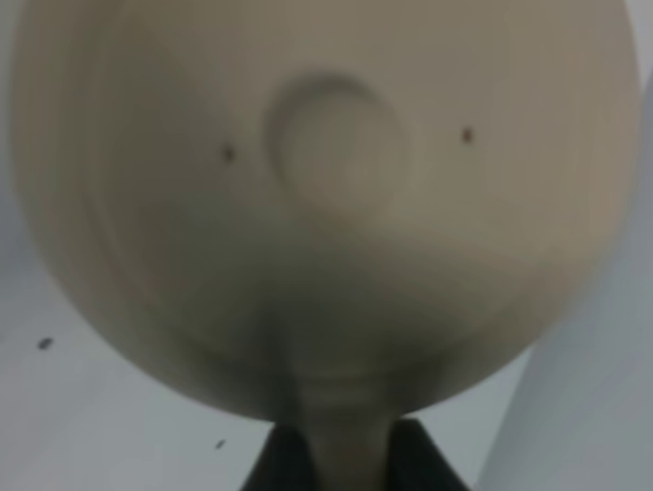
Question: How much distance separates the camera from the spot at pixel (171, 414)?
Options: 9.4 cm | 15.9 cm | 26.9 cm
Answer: 26.9 cm

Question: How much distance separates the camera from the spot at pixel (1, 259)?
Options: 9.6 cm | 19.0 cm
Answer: 19.0 cm

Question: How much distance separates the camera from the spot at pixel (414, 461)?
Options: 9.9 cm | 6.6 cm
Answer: 9.9 cm

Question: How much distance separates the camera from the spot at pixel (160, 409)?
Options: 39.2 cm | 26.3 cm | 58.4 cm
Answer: 26.3 cm

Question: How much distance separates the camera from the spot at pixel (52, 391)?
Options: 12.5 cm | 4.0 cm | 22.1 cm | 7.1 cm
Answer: 22.1 cm

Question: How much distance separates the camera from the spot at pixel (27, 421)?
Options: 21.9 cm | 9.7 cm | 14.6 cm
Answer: 21.9 cm

